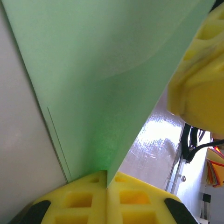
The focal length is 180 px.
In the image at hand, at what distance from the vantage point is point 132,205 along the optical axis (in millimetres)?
61

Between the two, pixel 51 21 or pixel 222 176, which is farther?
pixel 222 176

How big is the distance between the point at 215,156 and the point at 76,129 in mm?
723

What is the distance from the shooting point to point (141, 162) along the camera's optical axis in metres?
0.157

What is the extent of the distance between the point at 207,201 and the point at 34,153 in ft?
2.579

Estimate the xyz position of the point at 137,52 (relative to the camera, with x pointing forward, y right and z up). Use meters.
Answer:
(0.073, 0.010, 0.024)

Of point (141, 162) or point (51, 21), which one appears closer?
point (51, 21)

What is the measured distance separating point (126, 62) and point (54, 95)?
0.032 m

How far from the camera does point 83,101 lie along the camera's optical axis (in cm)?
8.0

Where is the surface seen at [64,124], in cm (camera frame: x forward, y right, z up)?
(7.5, -2.0, -0.5)

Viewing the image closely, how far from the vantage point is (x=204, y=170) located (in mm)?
638

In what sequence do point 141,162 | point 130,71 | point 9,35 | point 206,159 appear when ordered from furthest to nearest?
point 206,159, point 141,162, point 130,71, point 9,35

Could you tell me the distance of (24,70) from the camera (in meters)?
0.061

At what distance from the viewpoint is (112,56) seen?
0.252 feet

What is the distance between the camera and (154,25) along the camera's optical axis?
0.066 m

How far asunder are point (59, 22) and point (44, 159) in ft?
0.167

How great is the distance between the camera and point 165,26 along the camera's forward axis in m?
0.066
